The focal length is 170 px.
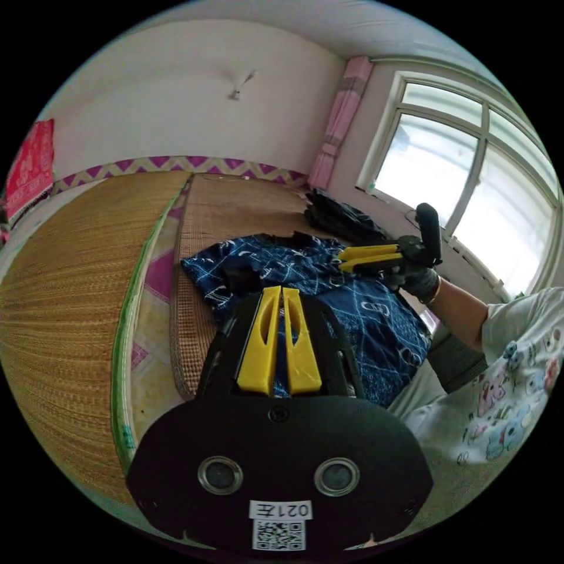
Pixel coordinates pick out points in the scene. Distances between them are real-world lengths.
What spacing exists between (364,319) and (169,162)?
2.540 metres

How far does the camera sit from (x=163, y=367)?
0.755ft

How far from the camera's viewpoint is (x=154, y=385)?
0.656 ft

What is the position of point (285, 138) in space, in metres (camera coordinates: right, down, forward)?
(0.026, -2.073, 1.763)

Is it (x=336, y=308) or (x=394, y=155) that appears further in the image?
(x=394, y=155)

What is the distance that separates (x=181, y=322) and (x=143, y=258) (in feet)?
0.822

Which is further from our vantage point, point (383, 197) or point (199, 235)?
point (383, 197)

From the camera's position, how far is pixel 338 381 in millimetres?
61

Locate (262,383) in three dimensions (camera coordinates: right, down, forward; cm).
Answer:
(-0.9, 4.0, 6.2)

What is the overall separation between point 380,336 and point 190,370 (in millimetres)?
457

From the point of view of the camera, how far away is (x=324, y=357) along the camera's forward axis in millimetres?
72

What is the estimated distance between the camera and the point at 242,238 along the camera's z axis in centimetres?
58.2

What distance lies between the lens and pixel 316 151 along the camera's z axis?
200.2 centimetres

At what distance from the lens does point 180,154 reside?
1.416 meters

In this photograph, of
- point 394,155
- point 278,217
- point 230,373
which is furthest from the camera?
point 394,155

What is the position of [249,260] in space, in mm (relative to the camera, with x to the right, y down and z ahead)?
(-104, -80, 495)

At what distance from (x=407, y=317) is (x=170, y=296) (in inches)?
29.82

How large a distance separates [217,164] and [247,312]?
7.990 feet

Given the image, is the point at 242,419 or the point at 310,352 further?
the point at 310,352

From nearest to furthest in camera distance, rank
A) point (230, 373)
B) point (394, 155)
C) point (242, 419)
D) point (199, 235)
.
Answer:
point (242, 419), point (230, 373), point (199, 235), point (394, 155)

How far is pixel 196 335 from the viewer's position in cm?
28.4

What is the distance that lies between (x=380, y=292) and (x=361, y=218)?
559 millimetres

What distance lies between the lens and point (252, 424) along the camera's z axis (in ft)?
0.140
